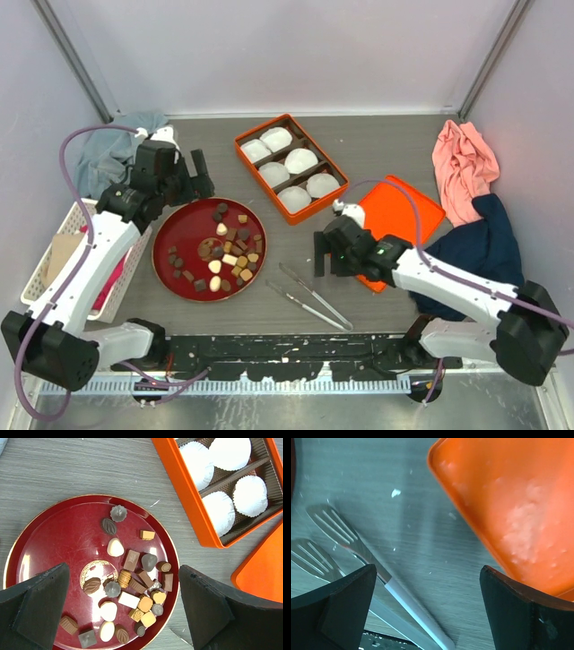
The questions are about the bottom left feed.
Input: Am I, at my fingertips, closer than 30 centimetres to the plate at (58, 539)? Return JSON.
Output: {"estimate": true}
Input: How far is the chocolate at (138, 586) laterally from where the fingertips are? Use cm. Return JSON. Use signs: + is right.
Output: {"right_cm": 2.5}
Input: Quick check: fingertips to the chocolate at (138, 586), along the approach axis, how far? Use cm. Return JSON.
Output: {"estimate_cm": 8.4}
